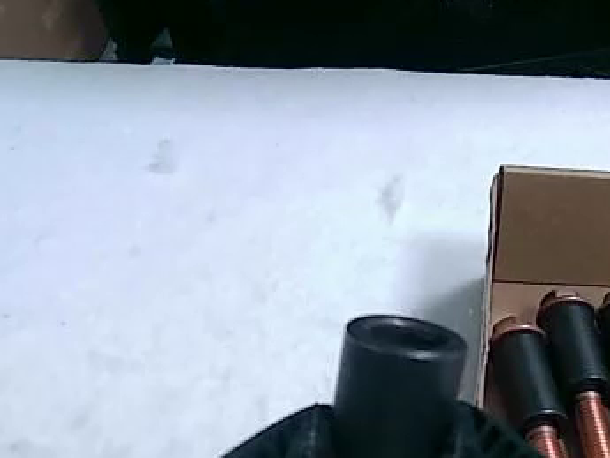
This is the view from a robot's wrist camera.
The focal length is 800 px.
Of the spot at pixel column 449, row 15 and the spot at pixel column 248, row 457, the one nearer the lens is the spot at pixel column 248, row 457.
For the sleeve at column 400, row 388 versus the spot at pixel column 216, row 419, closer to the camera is the sleeve at column 400, row 388.
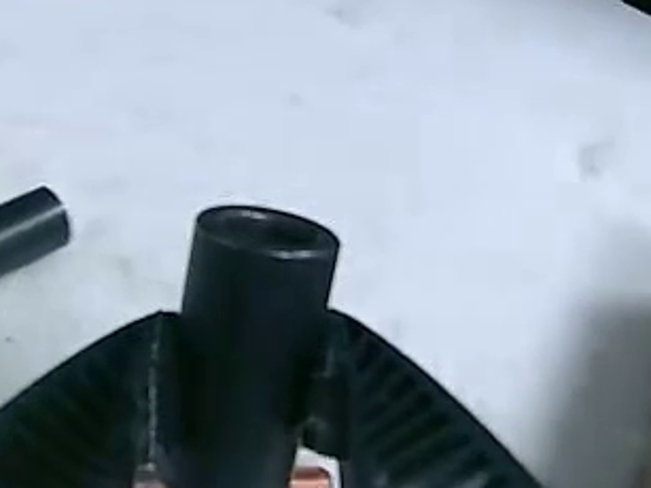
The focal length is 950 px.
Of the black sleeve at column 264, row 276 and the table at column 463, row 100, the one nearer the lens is the black sleeve.
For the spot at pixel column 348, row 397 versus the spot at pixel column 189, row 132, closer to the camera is the spot at pixel column 348, row 397.
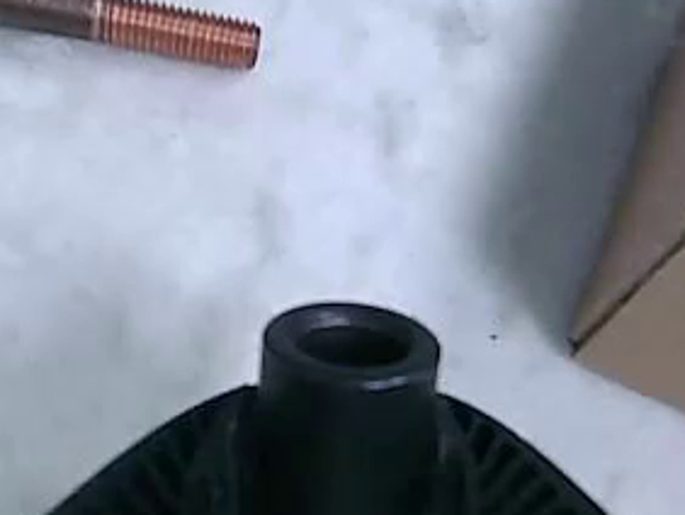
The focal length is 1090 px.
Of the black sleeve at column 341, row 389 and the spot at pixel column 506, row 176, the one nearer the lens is the black sleeve at column 341, row 389.
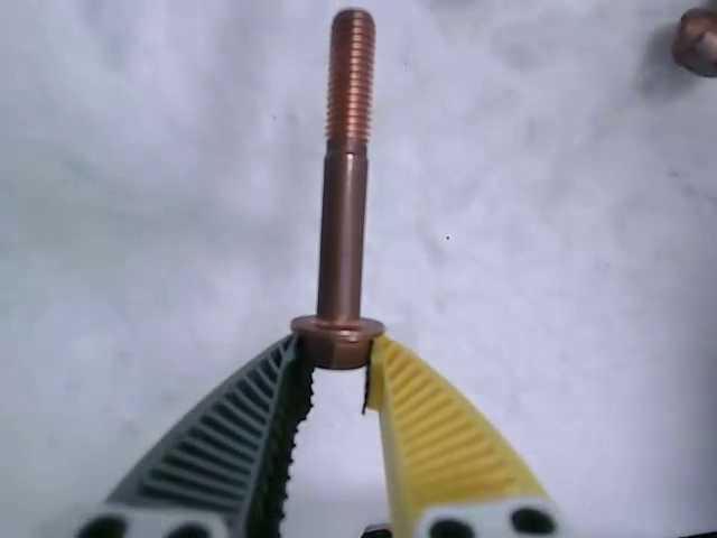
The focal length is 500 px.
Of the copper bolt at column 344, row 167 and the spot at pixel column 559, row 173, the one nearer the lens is the copper bolt at column 344, row 167.
